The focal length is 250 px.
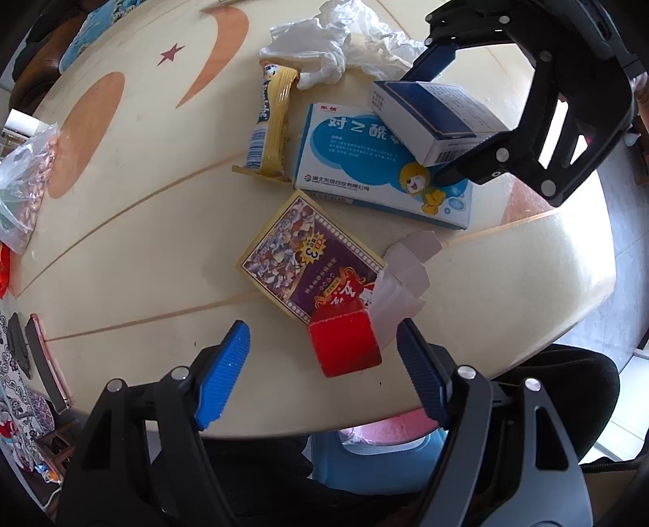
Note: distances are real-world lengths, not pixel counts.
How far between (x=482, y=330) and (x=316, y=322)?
0.430 feet

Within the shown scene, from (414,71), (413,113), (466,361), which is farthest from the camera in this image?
(466,361)

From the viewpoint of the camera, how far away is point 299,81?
13.9 cm

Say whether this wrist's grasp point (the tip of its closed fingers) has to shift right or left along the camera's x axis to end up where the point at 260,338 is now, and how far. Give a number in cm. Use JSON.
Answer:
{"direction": "left", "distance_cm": 4.4}

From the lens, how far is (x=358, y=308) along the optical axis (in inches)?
4.47

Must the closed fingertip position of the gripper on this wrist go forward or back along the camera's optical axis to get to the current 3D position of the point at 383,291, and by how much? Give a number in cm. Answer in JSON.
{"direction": "forward", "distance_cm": 2.5}

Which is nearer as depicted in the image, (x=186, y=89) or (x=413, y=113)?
(x=413, y=113)

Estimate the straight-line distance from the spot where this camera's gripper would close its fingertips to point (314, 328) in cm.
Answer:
2.3

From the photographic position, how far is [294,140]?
16.1 cm

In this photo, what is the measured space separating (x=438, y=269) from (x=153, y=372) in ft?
0.81

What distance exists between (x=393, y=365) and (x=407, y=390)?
1.00 inches

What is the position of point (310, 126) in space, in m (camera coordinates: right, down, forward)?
(-0.009, -0.081, 0.136)

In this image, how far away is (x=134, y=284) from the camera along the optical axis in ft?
0.55

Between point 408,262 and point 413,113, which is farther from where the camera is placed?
point 408,262

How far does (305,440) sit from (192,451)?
46.4cm

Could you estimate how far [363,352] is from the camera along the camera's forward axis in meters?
0.11

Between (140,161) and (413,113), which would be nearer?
(413,113)

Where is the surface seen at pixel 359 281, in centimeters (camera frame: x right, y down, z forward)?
(1.9, 1.1, 13.7)

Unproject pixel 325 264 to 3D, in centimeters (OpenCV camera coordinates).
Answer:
(0.0, 0.2, 13.8)

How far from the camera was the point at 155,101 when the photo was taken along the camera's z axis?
0.17 m

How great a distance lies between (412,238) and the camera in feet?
0.48

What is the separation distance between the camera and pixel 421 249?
0.483ft

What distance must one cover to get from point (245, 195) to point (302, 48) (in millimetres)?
120

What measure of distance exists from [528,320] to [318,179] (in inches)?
7.81

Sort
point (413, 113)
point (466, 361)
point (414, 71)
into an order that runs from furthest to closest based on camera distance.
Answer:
point (466, 361) > point (414, 71) > point (413, 113)

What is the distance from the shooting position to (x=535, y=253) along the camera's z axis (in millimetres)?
151

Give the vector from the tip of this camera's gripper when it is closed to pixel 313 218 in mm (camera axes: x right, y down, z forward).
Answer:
(-6, -58, 7)
